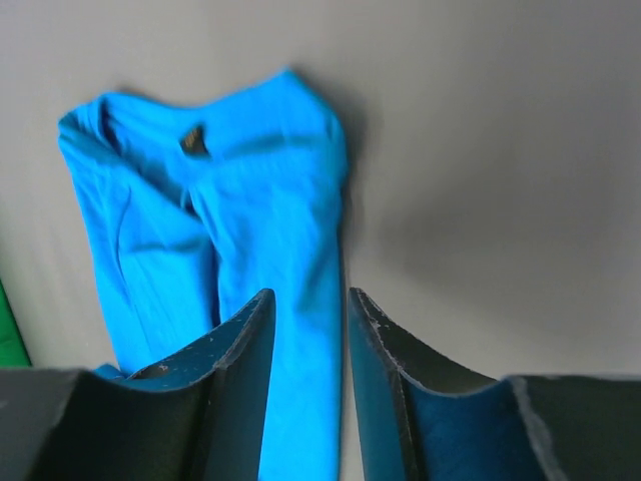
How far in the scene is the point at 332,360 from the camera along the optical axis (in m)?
0.187

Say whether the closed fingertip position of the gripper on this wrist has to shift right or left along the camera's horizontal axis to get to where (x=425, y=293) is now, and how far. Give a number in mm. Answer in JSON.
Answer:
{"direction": "right", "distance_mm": 46}

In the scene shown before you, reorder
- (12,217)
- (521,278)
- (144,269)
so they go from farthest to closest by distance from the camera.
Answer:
(12,217) → (144,269) → (521,278)

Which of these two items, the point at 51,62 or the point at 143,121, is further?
the point at 51,62

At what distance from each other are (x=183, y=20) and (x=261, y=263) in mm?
126

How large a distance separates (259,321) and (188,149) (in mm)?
134

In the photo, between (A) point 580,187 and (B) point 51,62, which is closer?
(A) point 580,187

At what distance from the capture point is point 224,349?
88mm

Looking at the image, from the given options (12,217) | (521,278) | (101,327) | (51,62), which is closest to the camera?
(521,278)

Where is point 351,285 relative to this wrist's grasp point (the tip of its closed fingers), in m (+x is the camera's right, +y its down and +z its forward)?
(0.018, -0.001, 0.030)

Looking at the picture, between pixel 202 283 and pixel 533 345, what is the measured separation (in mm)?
167

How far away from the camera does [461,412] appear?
44 mm

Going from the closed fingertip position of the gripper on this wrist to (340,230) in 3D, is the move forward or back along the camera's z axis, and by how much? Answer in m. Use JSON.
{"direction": "forward", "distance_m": 0.024}

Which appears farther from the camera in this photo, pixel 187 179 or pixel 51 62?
pixel 51 62

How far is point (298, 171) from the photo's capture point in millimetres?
163

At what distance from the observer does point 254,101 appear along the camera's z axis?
0.170m

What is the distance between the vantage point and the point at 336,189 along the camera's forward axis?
16.1 centimetres

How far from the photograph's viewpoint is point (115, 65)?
0.235m

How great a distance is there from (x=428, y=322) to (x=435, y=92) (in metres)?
0.088

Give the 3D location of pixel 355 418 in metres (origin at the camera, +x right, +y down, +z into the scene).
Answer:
(0.018, 0.091, 0.205)

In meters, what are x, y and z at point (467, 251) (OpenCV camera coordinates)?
(0.053, 0.003, 0.143)

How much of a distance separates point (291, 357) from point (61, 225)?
28.4cm

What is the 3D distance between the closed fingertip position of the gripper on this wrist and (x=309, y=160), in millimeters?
55

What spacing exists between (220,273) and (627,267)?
0.575ft

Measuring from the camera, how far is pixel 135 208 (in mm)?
248

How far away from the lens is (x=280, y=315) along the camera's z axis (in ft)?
0.632

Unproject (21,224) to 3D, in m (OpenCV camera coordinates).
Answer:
(-0.325, -0.021, 0.422)
